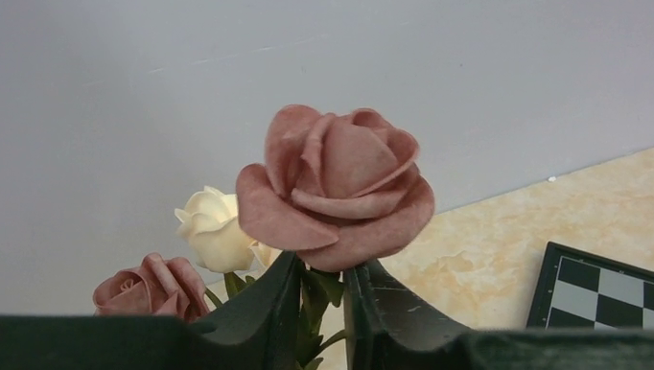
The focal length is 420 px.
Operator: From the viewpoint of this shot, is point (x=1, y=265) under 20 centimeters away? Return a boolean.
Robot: false
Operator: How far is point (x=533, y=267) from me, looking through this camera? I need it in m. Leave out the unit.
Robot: 0.437
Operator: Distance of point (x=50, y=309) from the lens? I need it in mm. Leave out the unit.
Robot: 394
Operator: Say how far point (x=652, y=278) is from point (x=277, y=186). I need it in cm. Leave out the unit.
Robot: 43.6
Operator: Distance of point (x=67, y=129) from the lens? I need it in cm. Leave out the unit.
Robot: 31.7
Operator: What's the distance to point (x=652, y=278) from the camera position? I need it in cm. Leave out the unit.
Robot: 39.0
